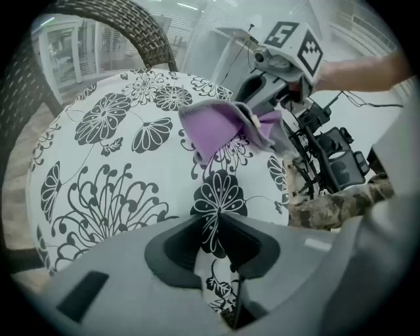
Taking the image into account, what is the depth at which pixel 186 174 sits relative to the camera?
106 millimetres

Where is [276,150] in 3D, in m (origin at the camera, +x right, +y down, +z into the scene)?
(0.117, -0.027, 0.158)

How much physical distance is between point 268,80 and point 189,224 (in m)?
0.217

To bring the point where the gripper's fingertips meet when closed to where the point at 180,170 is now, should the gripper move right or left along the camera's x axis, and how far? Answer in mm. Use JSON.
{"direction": "left", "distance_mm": 40}

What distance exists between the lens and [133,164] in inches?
3.51

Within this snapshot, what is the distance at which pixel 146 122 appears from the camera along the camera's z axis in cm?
11.3

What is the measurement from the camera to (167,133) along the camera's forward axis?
119 mm

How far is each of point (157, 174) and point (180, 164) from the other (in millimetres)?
27

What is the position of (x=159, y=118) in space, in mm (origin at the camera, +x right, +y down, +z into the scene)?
(-72, -68, 123)

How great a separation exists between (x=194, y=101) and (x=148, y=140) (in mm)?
114

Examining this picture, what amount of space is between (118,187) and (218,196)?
0.341 ft

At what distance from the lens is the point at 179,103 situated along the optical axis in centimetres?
14.8

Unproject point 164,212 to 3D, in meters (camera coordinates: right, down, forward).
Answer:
(-0.044, 0.044, 0.084)

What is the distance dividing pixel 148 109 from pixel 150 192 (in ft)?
0.397

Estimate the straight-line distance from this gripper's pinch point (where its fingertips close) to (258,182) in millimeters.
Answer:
68

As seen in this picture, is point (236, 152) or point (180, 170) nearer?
point (180, 170)

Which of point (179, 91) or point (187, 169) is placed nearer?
point (187, 169)

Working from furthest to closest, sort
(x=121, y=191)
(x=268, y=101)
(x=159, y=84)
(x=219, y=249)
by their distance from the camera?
(x=159, y=84)
(x=268, y=101)
(x=219, y=249)
(x=121, y=191)

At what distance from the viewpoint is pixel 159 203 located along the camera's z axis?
3.36 inches

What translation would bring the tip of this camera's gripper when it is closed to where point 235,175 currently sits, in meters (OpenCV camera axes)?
(0.025, -0.041, 0.014)

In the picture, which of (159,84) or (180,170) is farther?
(159,84)

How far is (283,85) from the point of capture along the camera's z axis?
0.099 meters

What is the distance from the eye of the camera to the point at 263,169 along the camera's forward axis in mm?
140

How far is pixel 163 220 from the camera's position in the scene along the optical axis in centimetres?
8.1

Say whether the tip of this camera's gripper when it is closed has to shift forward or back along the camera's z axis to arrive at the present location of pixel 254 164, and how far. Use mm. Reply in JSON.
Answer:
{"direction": "forward", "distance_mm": 28}

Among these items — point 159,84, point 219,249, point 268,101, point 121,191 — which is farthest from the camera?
point 159,84
